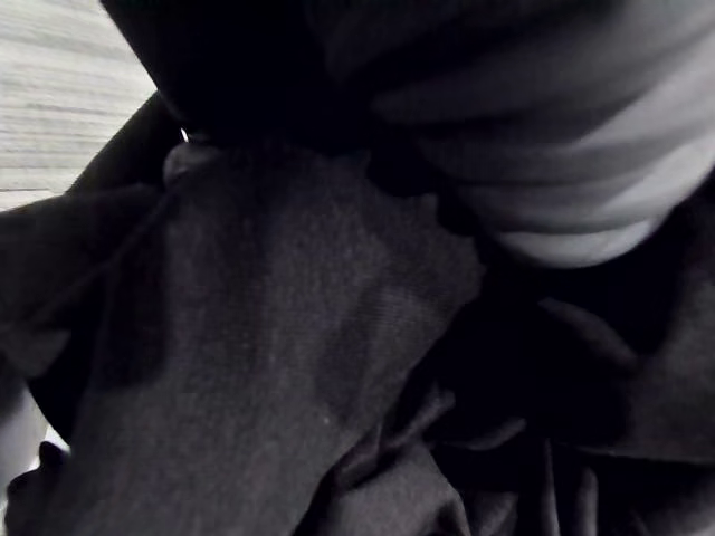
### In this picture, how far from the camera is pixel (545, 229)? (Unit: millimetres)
60 mm

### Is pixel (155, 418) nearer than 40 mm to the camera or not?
No

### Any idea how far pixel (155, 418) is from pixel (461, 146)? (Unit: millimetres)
75 mm

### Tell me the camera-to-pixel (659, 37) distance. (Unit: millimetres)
49 mm

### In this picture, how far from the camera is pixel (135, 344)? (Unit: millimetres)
62 mm

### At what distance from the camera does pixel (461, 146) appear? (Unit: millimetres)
62 mm

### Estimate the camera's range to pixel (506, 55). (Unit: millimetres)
52 mm

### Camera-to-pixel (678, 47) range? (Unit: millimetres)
50 mm

